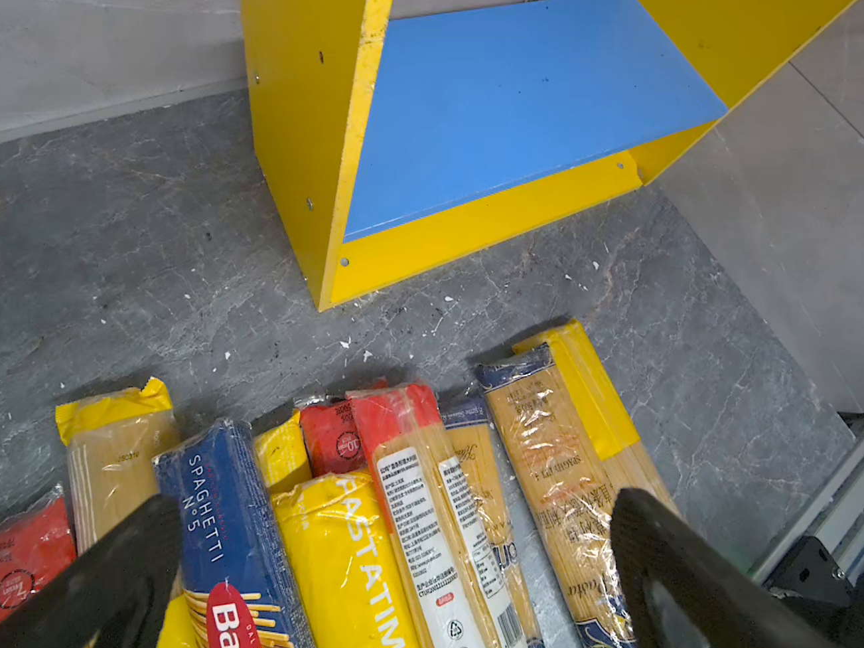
Q1. In this picture, how far from the camera is the yellow Pastatime bag seen at column 330, row 520?
A) 34 cm
B) 18 cm
C) 9 cm
A1. A

Q2. Robot self-check: advance 6 cm in gripper direction; still short of the white label seen at column 441, row 594?
A) Yes
B) No
A2. A

Q3. left or right of the jaws: the yellow Pastatime bag seen at column 330, row 520
A) right
B) left
A3. B

Q4. In the wrist-mounted camera's picture, how far above or below the tool's aim does the white label seen at column 441, row 594 appear?
A) 25 cm up
B) 25 cm down
A4. B

Q5. to reach the white label seen at column 441, row 594 do the jaws go right?
A) No
B) Yes
A5. B

